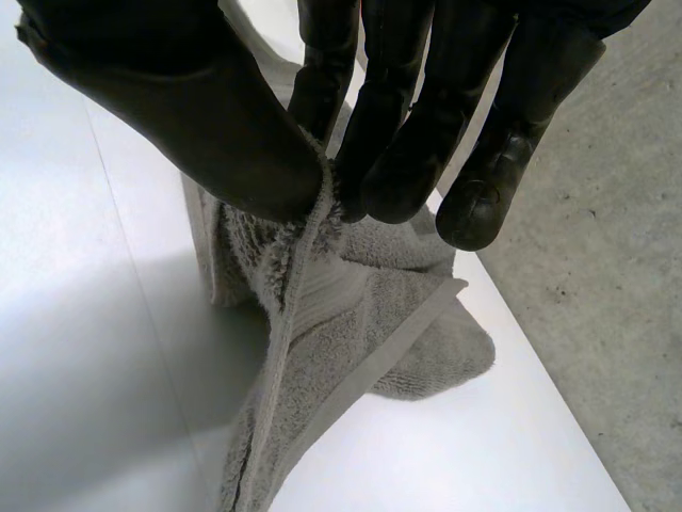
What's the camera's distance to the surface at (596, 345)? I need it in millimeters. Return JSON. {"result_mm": 566}
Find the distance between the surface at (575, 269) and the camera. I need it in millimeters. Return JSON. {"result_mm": 579}
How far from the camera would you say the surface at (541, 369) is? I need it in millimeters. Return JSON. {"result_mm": 597}
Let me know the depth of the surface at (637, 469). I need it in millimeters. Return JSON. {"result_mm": 541}
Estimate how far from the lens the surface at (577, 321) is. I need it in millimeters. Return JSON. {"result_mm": 580}
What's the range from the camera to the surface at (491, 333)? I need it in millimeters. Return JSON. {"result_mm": 553}
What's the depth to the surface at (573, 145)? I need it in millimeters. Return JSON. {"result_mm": 577}
